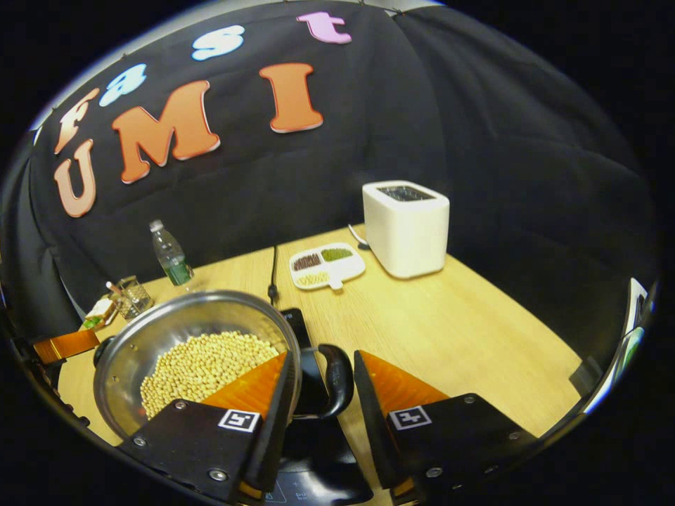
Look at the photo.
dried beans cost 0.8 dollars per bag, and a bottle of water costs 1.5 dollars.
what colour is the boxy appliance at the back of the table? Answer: white
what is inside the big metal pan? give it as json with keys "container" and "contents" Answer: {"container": "metal pan", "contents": "pale yellow beans"}
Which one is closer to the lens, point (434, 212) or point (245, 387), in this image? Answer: point (245, 387)
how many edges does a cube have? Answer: 12 edges
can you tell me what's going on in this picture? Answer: a two-fingered gripper is held over a wooden table with a metal pan, a divided dish, a bottle and a boxy appliance on it, in front of a dark cloth with big letters.
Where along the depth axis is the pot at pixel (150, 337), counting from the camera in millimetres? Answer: 190 mm
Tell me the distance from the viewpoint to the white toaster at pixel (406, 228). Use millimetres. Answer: 357 mm
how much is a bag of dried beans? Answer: a bag of dried beans costs 0.8 dollars.
